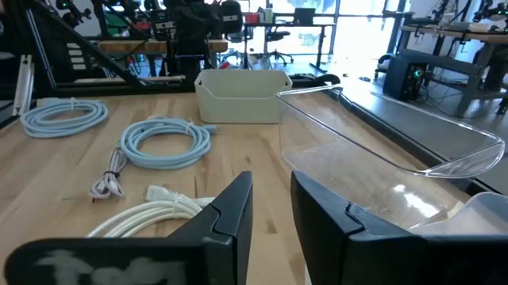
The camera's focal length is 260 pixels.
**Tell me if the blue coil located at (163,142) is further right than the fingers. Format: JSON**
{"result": false}

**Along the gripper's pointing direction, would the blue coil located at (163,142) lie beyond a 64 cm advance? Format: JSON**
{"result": false}

